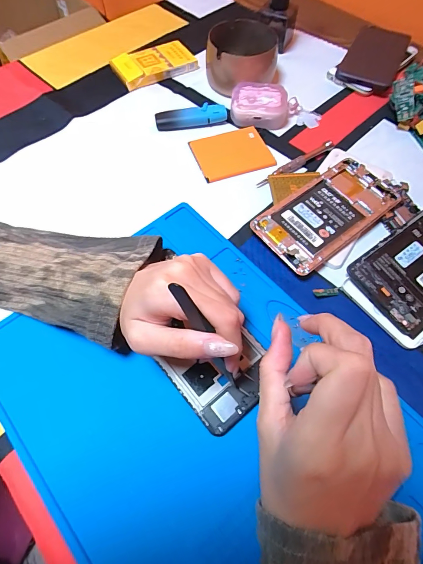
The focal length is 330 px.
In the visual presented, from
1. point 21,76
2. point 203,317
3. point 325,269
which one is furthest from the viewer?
point 21,76

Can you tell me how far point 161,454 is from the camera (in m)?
0.234

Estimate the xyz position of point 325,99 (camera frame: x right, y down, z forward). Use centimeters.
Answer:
(14.6, -23.4, 42.4)

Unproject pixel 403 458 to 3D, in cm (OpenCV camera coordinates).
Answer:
(8.8, 8.1, 15.1)

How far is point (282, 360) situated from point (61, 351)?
17.7cm

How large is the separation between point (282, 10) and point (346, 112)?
167mm

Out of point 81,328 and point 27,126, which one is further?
point 27,126

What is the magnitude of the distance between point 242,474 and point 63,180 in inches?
16.00

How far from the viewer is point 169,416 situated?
245 mm

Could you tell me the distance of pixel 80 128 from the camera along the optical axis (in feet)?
1.329

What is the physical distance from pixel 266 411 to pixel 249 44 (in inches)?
17.74

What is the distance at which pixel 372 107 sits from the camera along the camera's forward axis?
1.359ft

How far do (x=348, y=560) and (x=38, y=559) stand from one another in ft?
1.109

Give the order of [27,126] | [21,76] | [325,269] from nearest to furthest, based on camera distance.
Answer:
[325,269]
[27,126]
[21,76]

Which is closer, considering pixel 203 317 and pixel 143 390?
pixel 203 317

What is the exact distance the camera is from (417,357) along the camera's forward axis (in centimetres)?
26.5

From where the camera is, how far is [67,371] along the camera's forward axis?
0.255 m

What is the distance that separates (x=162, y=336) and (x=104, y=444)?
107mm

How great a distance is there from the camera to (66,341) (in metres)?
0.264

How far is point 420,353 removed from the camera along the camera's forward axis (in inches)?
10.46

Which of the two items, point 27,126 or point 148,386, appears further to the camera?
point 27,126

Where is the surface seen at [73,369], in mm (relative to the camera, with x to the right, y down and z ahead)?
(-107, 67, 256)

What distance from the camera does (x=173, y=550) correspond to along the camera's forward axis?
0.676ft
